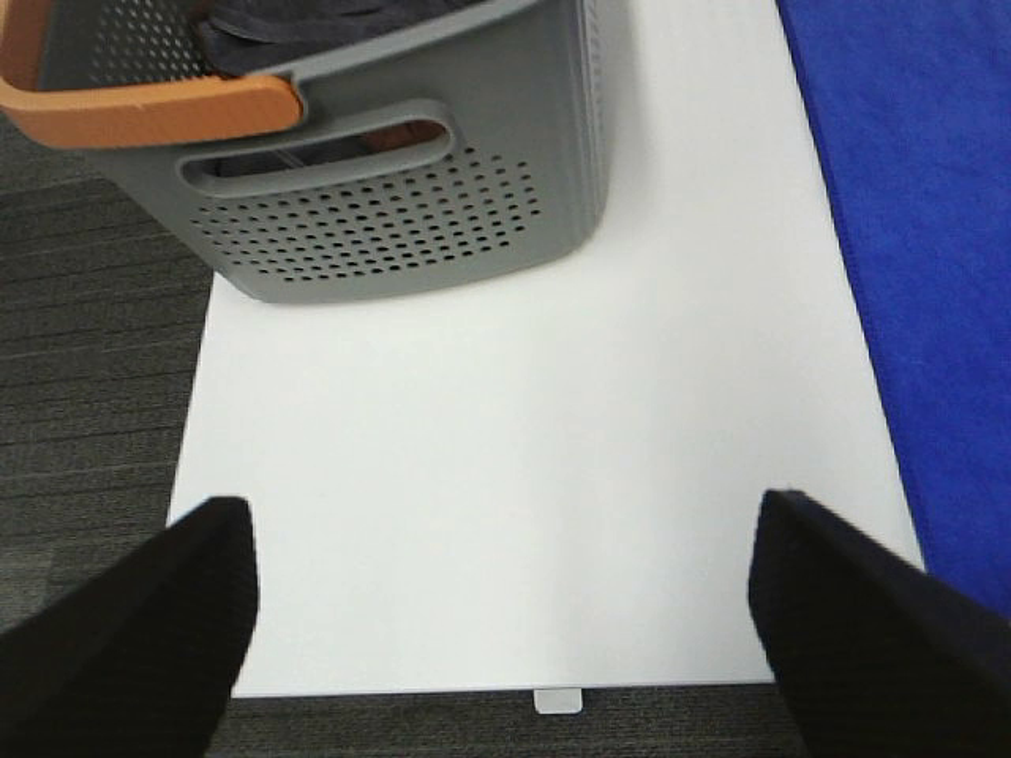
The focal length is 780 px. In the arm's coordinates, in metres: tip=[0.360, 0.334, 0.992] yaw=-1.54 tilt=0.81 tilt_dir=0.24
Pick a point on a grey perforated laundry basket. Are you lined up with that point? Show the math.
Grey perforated laundry basket: at (395, 190)
Going straight down, the gripper lands at: (609, 647)
Error right in the picture ≈ -0.082 m
Error up in the picture ≈ 0.192 m
Picture right, in the arm's axes = (cos(yaw), sin(yaw)) = (cos(-1.54), sin(-1.54)) = (0.031, -1.000)
Picture up, in the arm's axes = (-sin(yaw), cos(yaw)) = (1.000, 0.031)
Move = error right × picture right + error up × picture up = -0.082 × (0.031, -1.000) + 0.192 × (1.000, 0.031) = (0.189, 0.088) m
Target = tip + move = (0.360, 0.334) + (0.189, 0.088) = (0.549, 0.422) m
Length of the move = √(0.189² + 0.088²) = 0.208 m
Lined up (within 0.02 m)? 0.208 ≥ 0.02, so no
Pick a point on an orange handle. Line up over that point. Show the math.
Orange handle: at (142, 108)
Going straight down, the gripper lands at: (609, 647)
Error right in the picture ≈ -0.153 m
Error up in the picture ≈ 0.180 m
Picture right, in the arm's axes = (cos(yaw), sin(yaw)) = (cos(-1.54), sin(-1.54)) = (0.031, -1.000)
Picture up, in the arm's axes = (-sin(yaw), cos(yaw)) = (1.000, 0.031)
Move = error right × picture right + error up × picture up = -0.153 × (0.031, -1.000) + 0.180 × (1.000, 0.031) = (0.175, 0.159) m
Target = tip + move = (0.360, 0.334) + (0.175, 0.159) = (0.535, 0.493) m
Length of the move = √(0.175² + 0.159²) = 0.236 m
Lined up before moving (within 0.02 m)? 0.236 ≥ 0.02, so no
